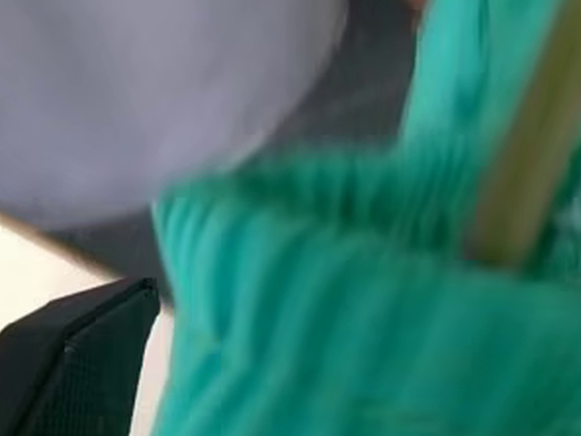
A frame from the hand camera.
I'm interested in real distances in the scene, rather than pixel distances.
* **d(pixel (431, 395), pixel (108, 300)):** 1.7 in
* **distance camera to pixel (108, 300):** 3.6 in
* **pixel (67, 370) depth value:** 3.0 in
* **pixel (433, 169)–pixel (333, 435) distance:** 1.2 in
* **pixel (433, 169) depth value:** 3.1 in
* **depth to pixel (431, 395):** 2.4 in
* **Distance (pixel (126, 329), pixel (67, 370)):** 0.7 in
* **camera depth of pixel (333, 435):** 2.4 in
